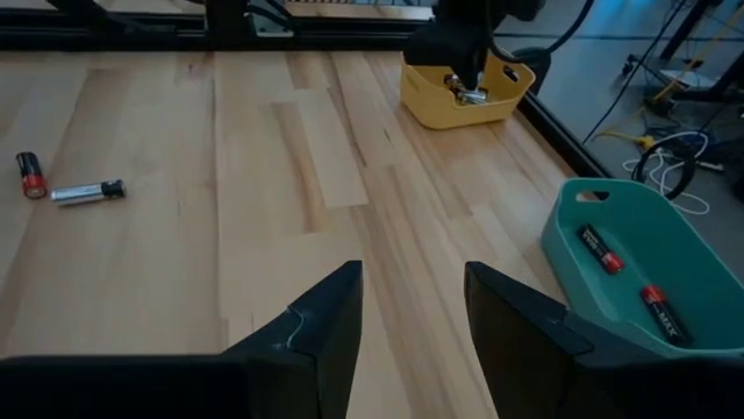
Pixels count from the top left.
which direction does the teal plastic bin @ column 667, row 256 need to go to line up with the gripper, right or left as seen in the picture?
left

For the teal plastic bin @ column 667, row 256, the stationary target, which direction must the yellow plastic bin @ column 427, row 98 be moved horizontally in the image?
right

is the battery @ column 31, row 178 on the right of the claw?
no

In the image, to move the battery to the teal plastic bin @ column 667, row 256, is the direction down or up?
down

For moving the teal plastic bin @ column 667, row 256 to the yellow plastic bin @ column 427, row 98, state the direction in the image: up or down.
up

